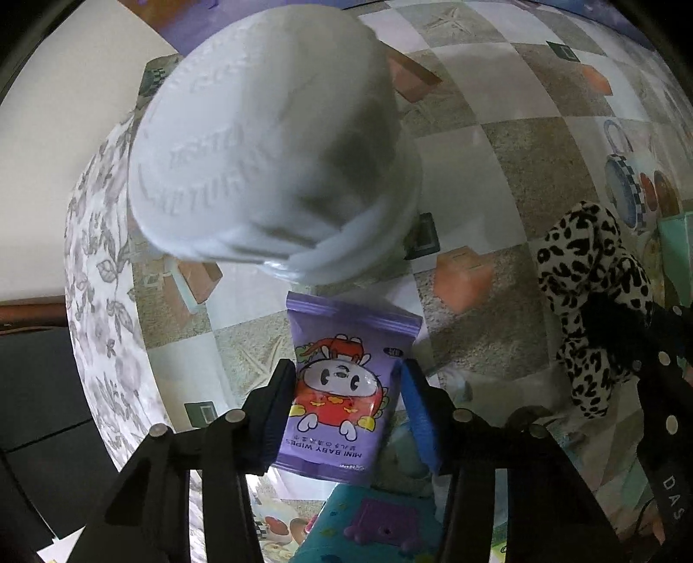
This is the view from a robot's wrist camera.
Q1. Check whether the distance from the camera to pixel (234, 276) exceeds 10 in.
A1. no

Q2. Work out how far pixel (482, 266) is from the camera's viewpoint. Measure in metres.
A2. That's 0.111 m.

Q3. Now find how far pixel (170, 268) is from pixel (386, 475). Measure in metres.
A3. Approximately 0.192 m.

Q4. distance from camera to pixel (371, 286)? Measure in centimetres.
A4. That's 12.5 cm.

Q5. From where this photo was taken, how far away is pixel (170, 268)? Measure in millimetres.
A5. Estimated at 153 mm.

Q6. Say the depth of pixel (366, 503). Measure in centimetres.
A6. Depth: 11.6 cm.

